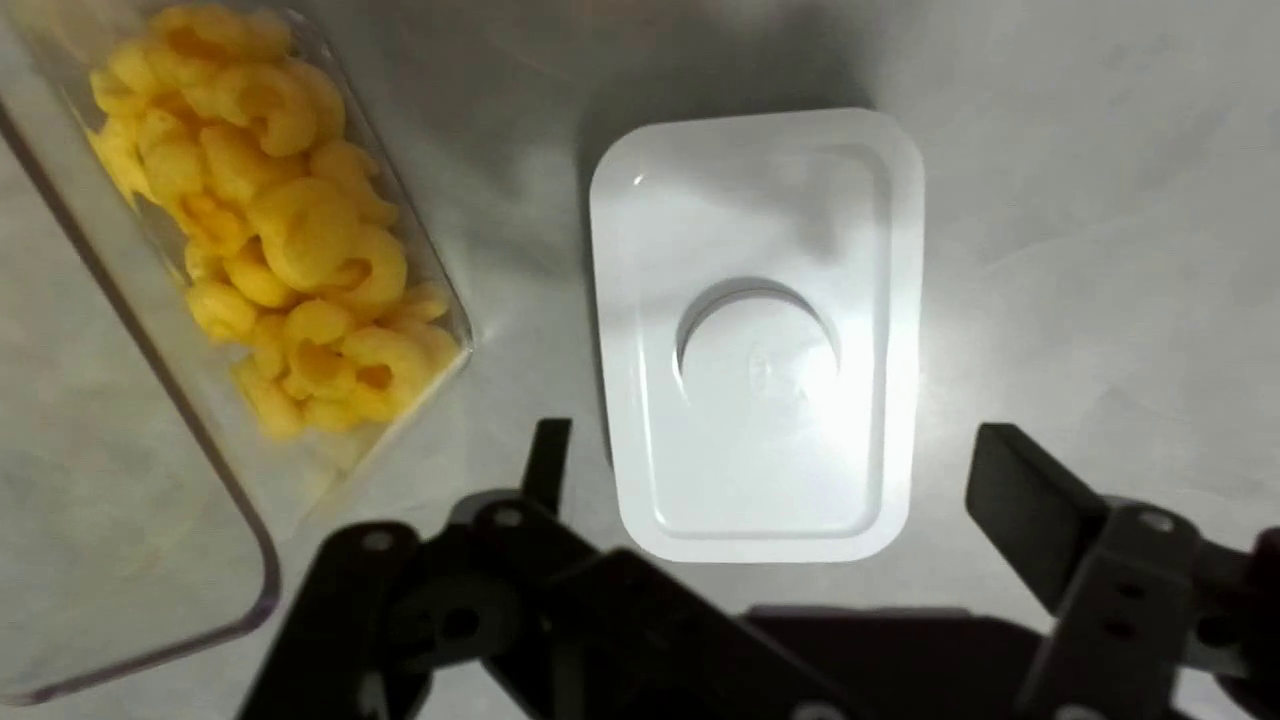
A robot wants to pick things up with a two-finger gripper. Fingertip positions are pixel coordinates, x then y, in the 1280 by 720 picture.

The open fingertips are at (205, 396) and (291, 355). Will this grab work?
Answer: No

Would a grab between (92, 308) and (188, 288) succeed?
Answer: No

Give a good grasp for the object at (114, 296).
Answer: [[148, 414], [232, 378]]

